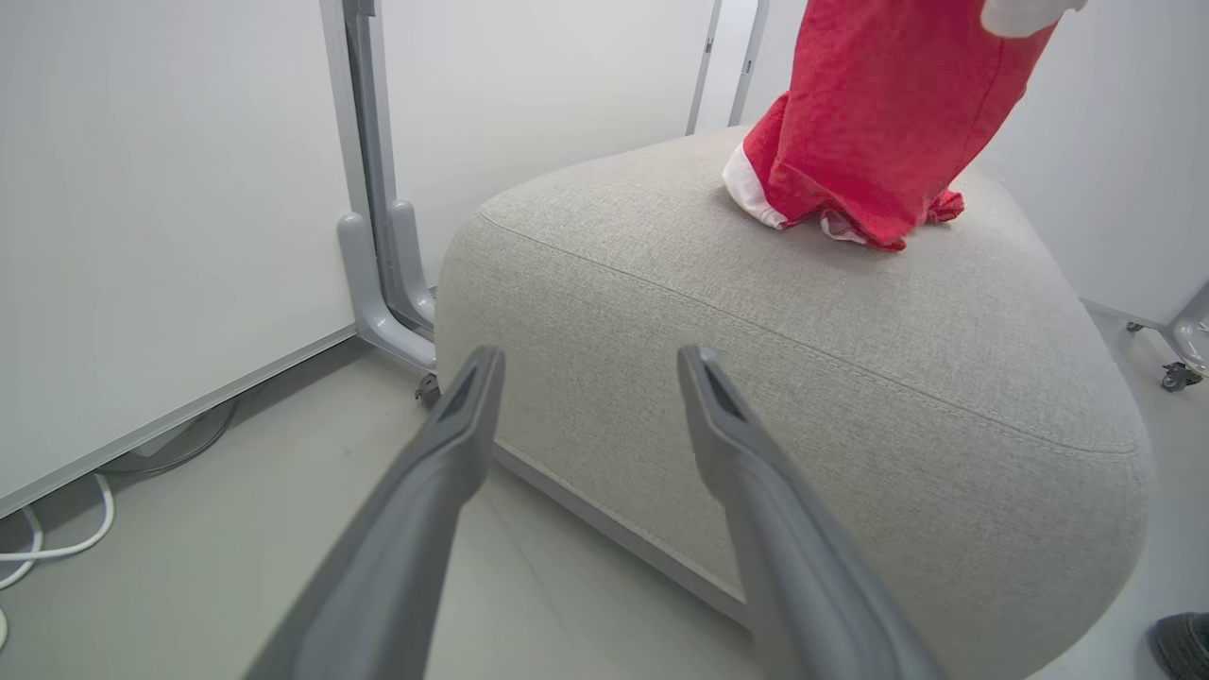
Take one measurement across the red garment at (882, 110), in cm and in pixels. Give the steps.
True size ~ 13.2 cm
Opposite edges: (793, 69), (976, 153)
Size in pixels = sqrt((976 - 793)**2 + (153 - 69)**2) = 201 px
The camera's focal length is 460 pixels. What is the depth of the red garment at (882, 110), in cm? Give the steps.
Depth = focal length * true size / size in pixels = 460 * 13.2 / 201 = 30.2 cm
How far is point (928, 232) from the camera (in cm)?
40.2
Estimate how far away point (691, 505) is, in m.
0.354
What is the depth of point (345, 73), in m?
0.534
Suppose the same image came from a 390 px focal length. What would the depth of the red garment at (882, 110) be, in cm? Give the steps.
Depth = focal length * true size / size in pixels = 390 * 13.2 / 201 = 25.6 cm
